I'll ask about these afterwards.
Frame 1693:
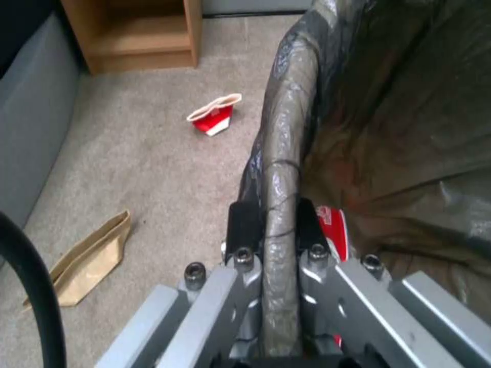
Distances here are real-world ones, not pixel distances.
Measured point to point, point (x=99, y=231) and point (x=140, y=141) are 9.7 in apart.
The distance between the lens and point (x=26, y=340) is 18.0 in.
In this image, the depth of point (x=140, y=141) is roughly 28.5 in.
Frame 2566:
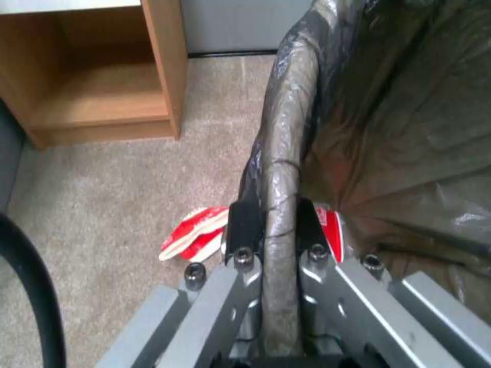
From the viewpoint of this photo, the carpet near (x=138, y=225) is 23.4 in away.
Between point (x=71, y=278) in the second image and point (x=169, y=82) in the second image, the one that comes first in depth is point (x=71, y=278) in the second image.
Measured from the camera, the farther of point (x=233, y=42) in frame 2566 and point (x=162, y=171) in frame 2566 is point (x=233, y=42) in frame 2566.
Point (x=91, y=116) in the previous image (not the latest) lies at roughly 30.5 in from the camera.
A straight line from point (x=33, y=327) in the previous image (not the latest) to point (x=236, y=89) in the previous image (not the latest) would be 27.4 in long.
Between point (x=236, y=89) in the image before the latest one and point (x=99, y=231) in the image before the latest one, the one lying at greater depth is point (x=236, y=89) in the image before the latest one.
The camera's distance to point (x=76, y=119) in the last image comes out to 26.2 in.
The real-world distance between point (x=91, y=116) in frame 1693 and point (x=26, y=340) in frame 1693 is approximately 19.6 in.
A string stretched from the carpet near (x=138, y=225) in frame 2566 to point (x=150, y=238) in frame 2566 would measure 1.8 in.
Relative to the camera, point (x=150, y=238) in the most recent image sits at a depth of 22.7 in.
